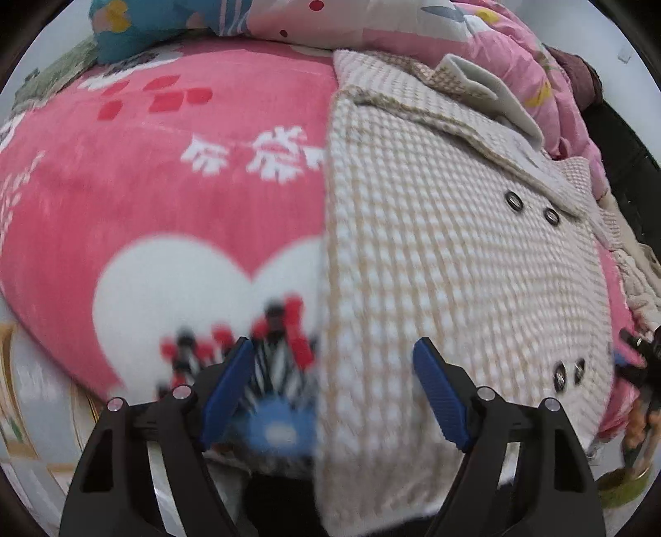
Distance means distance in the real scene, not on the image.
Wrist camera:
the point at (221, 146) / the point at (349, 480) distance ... 0.24 meters
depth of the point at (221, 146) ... 0.17 meters
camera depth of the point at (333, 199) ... 0.15 meters
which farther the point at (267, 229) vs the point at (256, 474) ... the point at (267, 229)
